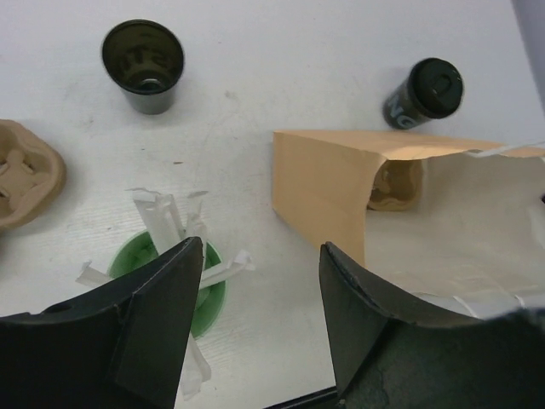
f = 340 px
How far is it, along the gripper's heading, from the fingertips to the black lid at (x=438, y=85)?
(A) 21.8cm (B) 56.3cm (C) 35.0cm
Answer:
(C) 35.0cm
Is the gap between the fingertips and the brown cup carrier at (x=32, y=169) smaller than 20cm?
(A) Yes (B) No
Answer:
(B) No
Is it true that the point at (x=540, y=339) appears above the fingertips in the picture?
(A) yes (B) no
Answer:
(B) no
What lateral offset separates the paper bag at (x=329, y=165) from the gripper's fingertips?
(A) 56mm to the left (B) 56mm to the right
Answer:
(B) 56mm to the right
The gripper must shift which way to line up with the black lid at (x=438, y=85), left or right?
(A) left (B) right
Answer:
(B) right
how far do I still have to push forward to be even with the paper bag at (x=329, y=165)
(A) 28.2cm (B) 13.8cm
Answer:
(B) 13.8cm
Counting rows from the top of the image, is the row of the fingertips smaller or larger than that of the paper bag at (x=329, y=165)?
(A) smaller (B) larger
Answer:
(B) larger
